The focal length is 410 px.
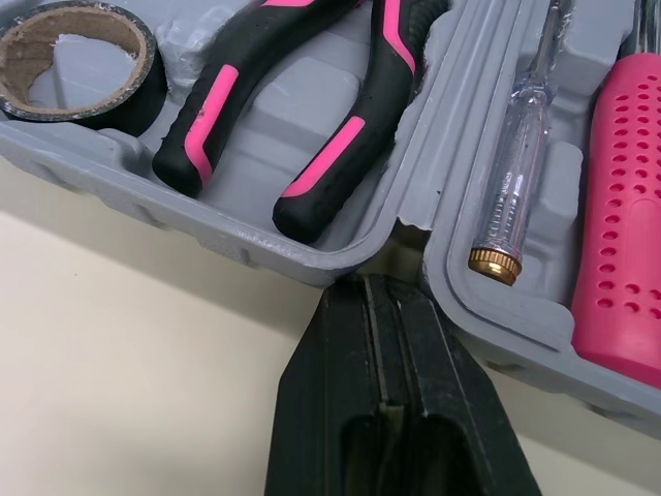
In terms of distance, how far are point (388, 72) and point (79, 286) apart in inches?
3.63

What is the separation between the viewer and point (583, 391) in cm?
7.9

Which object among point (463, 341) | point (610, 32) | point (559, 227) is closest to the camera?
point (463, 341)

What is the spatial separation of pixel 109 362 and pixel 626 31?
0.568 ft

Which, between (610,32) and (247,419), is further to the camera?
(610,32)

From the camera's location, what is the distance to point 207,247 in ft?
0.322

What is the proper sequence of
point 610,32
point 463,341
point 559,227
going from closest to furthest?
1. point 463,341
2. point 559,227
3. point 610,32

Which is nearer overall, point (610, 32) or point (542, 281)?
point (542, 281)

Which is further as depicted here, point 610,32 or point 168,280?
point 610,32

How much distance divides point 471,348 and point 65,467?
0.277ft

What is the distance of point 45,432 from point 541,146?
0.135 meters

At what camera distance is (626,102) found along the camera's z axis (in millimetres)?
113

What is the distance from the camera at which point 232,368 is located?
9.0 centimetres

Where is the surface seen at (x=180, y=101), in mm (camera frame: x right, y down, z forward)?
(-41, -39, 109)

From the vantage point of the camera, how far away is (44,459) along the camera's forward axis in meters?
0.080

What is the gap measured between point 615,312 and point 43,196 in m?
0.134

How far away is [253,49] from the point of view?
0.105 metres

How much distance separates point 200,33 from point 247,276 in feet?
0.215

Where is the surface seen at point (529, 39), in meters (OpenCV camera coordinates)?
(0.058, -0.062, 0.120)

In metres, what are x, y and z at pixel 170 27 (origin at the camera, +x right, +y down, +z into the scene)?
(-0.043, -0.059, 0.108)

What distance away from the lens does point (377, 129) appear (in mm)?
98

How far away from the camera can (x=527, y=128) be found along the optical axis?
0.111m

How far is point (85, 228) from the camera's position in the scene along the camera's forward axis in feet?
0.321
